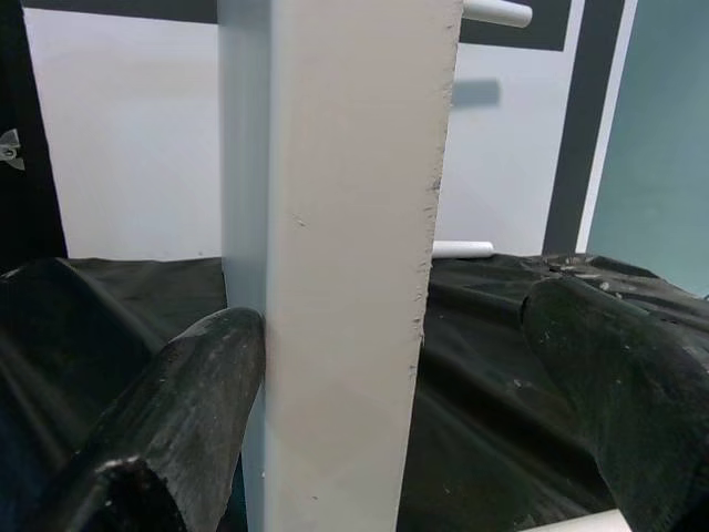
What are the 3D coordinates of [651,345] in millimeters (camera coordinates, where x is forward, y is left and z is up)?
(67, -44, -12)

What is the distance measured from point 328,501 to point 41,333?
0.387 meters

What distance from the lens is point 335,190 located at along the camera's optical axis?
0.086m

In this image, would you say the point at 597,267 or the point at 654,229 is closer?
the point at 597,267

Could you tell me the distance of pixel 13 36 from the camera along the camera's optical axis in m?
0.525

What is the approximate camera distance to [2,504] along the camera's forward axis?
224 mm

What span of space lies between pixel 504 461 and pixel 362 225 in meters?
0.246

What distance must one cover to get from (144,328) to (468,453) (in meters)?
0.299

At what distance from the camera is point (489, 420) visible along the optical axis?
1.008 ft

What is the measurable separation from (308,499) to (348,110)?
8.8 cm

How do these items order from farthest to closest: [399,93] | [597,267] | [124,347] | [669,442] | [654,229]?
1. [654,229]
2. [597,267]
3. [124,347]
4. [399,93]
5. [669,442]

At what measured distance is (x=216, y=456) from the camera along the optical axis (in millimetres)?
70

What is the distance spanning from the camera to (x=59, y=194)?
59.6cm

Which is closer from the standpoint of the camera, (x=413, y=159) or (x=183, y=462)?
(x=183, y=462)

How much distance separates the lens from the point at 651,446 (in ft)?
0.208

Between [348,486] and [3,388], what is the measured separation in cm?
32.0

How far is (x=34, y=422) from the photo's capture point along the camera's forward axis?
281 mm

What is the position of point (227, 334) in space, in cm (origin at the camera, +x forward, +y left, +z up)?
(8.2, 2.4, -1.2)

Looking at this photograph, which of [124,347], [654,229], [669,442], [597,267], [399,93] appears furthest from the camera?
[654,229]

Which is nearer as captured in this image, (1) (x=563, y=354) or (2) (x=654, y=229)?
(1) (x=563, y=354)

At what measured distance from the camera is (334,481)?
10.6cm

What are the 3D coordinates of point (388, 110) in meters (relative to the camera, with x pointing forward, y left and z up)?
(0.084, -0.005, 0.029)

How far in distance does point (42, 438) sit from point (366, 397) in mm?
264
